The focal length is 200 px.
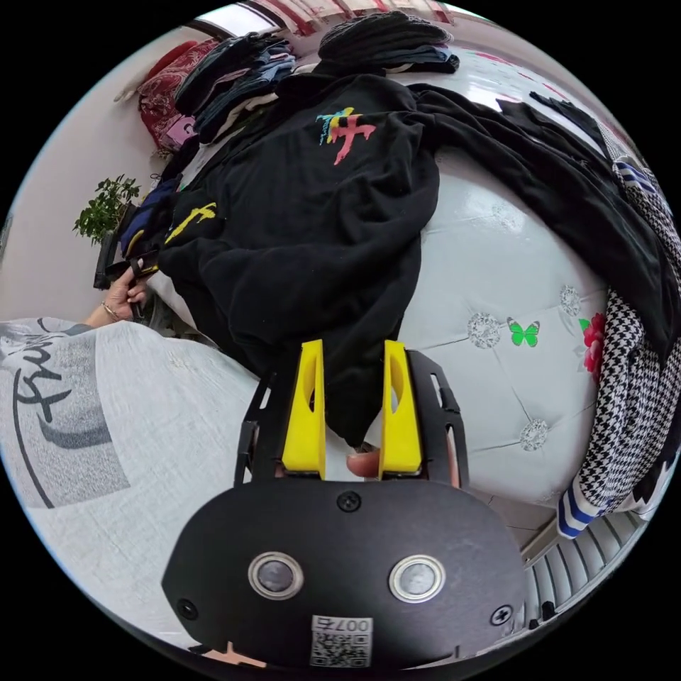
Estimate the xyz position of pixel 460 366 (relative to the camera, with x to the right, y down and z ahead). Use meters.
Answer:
(0.103, 0.016, 0.153)

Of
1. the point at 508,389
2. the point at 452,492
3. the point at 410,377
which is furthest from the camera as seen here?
the point at 508,389

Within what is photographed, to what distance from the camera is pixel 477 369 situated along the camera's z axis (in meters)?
0.148

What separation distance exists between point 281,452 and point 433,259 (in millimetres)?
192

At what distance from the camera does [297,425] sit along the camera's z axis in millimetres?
71

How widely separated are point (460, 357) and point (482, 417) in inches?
2.29

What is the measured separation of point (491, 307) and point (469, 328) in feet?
0.100

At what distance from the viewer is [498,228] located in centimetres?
14.1

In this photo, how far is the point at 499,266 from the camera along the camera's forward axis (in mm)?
143

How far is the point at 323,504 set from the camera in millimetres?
43

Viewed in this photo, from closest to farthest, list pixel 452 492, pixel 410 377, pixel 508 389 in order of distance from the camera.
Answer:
pixel 452 492 → pixel 410 377 → pixel 508 389

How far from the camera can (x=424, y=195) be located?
15.3 centimetres

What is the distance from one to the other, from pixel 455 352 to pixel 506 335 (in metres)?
0.053

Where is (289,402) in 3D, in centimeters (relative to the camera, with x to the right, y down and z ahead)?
(-2.2, 2.3, 8.0)

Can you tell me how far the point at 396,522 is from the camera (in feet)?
0.126

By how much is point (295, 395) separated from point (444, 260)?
6.87 inches

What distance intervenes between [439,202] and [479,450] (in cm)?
24.9

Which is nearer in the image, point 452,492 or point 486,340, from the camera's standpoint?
point 452,492

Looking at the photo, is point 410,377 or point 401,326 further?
point 401,326

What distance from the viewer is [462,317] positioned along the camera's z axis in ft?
0.509

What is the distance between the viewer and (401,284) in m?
0.160

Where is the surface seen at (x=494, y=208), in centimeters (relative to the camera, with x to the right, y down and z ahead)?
(16.2, -14.6, 14.1)

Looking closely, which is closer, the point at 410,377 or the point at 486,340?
the point at 410,377
